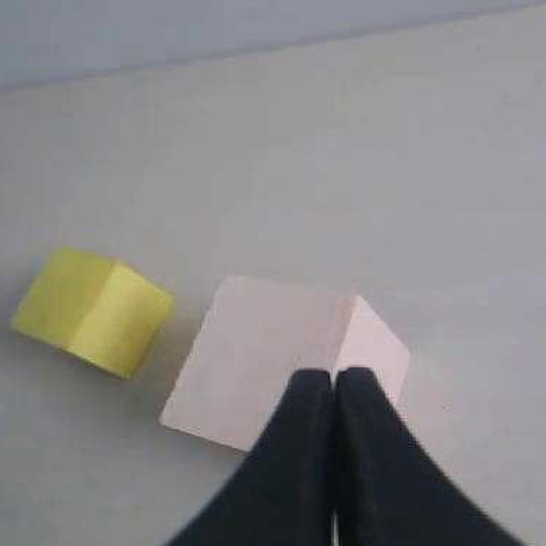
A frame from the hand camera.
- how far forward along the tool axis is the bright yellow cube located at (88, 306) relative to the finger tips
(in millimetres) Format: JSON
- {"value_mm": 282}
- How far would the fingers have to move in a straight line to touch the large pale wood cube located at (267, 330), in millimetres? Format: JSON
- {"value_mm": 219}
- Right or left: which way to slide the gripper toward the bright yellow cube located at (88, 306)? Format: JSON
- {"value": "left"}
